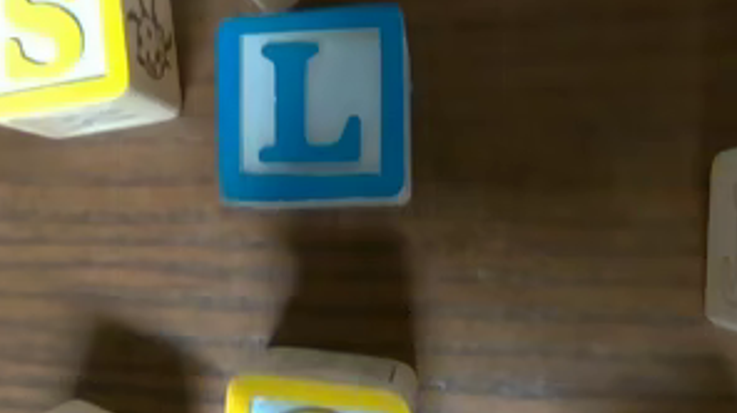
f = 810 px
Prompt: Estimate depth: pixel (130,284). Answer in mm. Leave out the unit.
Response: 161

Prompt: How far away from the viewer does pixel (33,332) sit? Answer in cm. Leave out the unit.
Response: 16.2

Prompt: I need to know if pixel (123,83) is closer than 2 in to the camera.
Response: no

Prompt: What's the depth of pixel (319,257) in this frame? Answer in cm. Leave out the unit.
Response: 15.8

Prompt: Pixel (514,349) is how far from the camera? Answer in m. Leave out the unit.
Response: 0.155

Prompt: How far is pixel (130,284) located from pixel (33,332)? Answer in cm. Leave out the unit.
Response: 2.5

